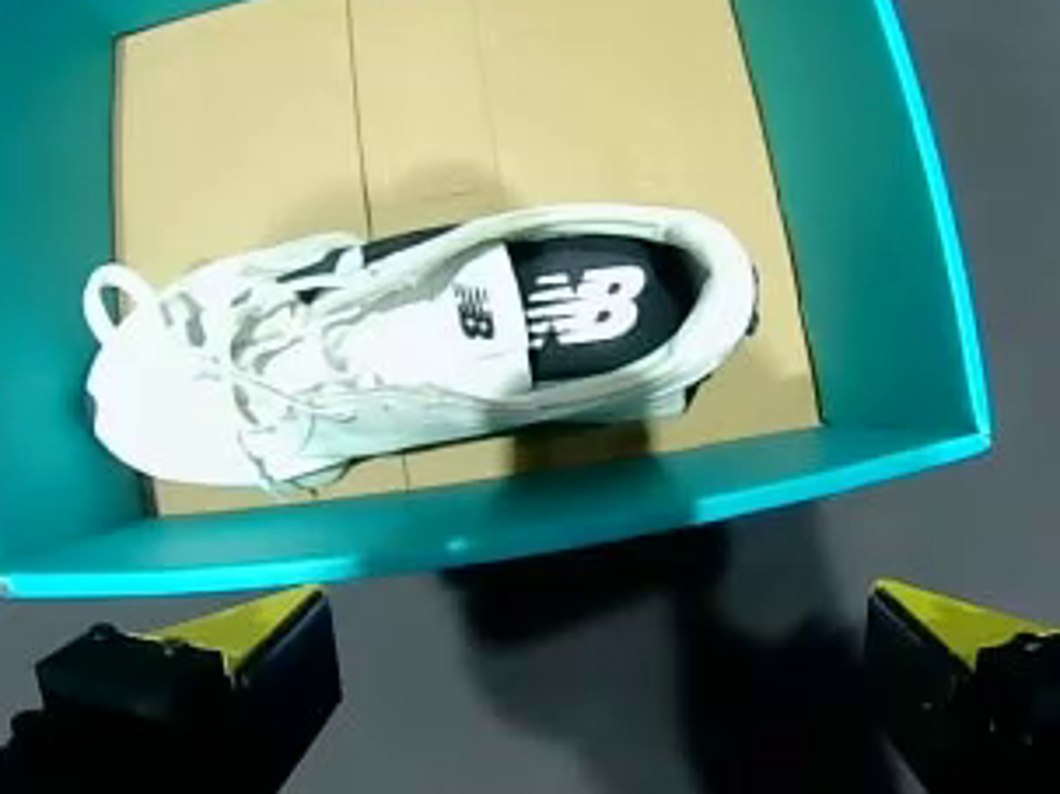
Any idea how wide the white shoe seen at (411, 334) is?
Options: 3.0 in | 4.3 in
3.0 in
